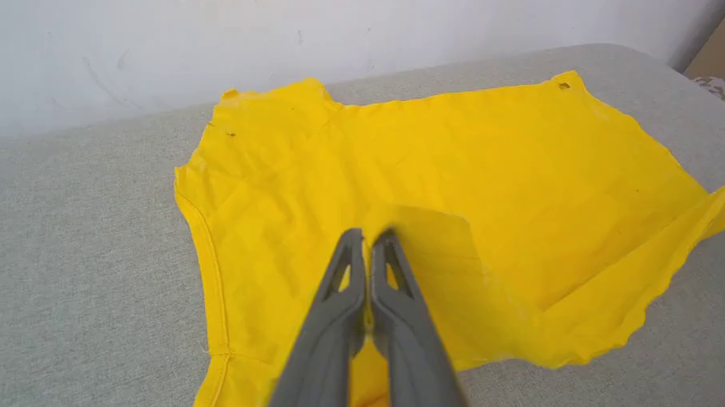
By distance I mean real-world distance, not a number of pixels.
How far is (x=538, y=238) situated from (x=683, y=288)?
0.12 metres

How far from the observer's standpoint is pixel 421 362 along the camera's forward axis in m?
0.07

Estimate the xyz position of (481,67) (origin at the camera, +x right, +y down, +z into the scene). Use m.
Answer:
(0.156, -0.180, 0.501)

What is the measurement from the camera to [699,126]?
0.44 m

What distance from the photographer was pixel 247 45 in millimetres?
536

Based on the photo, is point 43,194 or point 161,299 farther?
point 43,194

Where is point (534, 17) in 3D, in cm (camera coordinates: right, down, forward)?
(32.1, -34.7, 69.5)

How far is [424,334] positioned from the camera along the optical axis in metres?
0.07

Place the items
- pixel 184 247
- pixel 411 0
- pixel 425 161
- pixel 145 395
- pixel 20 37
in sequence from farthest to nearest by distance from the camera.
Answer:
1. pixel 411 0
2. pixel 20 37
3. pixel 425 161
4. pixel 184 247
5. pixel 145 395

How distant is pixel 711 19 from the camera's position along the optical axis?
91.8cm

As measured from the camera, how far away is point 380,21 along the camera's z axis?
1.917ft

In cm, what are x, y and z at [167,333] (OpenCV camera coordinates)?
(-12.3, 8.2, 25.5)

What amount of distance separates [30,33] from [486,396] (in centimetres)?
57.4

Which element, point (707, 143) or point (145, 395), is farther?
point (707, 143)

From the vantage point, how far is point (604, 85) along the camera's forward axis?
1.609 ft

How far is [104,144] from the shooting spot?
0.38m

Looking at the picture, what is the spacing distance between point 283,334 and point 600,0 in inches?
33.48

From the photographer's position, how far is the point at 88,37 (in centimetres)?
45.5

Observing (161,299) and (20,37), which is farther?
(20,37)

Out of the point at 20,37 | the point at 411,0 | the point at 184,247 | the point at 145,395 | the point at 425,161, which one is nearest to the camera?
the point at 145,395

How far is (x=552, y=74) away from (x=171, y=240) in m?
0.48

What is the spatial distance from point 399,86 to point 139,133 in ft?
0.93

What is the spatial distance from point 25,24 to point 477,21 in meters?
0.62
